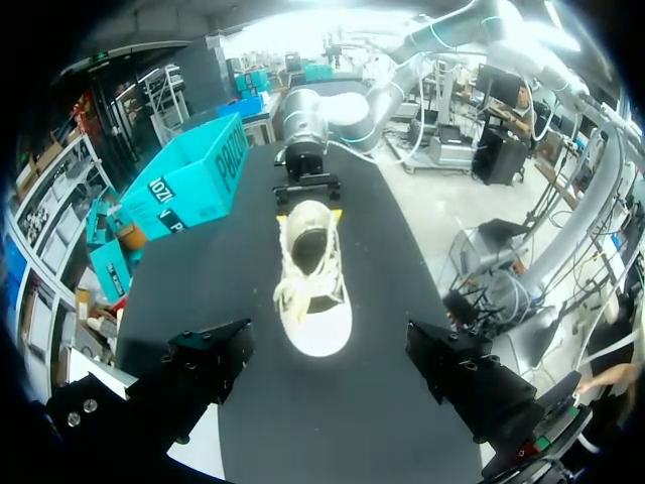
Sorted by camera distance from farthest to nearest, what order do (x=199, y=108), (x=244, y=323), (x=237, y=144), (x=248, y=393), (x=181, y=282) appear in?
1. (x=199, y=108)
2. (x=237, y=144)
3. (x=181, y=282)
4. (x=248, y=393)
5. (x=244, y=323)

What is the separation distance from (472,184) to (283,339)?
2129 mm

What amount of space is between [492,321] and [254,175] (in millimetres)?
1167

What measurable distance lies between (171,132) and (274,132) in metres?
3.218

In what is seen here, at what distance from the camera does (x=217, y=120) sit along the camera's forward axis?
1.902ft

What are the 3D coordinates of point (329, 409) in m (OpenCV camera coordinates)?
(0.000, 0.209, 0.219)

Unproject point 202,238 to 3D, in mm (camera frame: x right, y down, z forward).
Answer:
(-291, -24, 428)

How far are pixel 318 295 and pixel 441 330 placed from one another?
185 millimetres

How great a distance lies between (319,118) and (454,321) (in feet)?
3.190

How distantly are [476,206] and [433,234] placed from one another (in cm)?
61.5

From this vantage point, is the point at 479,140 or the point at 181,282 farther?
the point at 479,140

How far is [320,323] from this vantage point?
0.247 meters

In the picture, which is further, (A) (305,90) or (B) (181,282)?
(A) (305,90)

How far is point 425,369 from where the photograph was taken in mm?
77

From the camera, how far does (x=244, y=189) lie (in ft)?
1.728

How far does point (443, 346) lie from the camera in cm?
6.7

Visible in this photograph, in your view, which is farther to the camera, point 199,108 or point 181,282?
point 199,108

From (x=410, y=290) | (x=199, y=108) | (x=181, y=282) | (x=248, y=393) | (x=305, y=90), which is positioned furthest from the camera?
(x=199, y=108)

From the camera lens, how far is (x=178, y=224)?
1.432 feet

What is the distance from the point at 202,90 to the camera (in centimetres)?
110.2

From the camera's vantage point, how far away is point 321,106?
1.396 feet

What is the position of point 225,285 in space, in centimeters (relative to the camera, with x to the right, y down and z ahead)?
(-18.6, 6.7, 34.7)

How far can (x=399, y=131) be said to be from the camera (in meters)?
2.223
